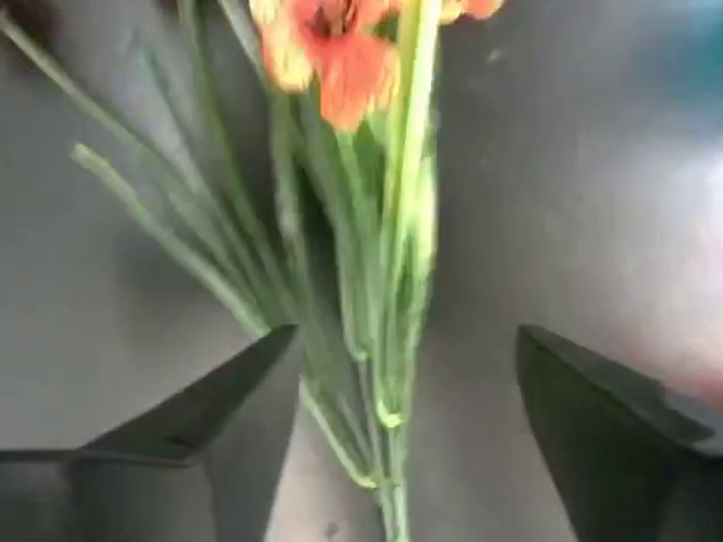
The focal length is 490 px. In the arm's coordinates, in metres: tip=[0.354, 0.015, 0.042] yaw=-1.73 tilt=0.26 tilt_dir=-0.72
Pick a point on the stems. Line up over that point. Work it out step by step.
Stems: pixel (377, 271)
Spot straight below the gripper: (394, 315)
Error right in the picture ≈ -0.005 m
Error up in the picture ≈ 0.013 m
Picture right, in the arm's axes = (cos(yaw), sin(yaw)) = (cos(-1.73), sin(-1.73)) = (-0.159, -0.987)
Picture up, in the arm's axes = (-sin(yaw), cos(yaw)) = (0.987, -0.159)
Move = error right × picture right + error up × picture up = -0.005 × (-0.159, -0.987) + 0.013 × (0.987, -0.159) = (0.014, 0.003) m
Goal = tip + move = (0.354, 0.015) + (0.014, 0.003) = (0.368, 0.018) m
Length of the move = √(0.014² + 0.003²) = 0.014 m
Lined up before moving (within 0.02 m)? 0.014 < 0.02, so yes
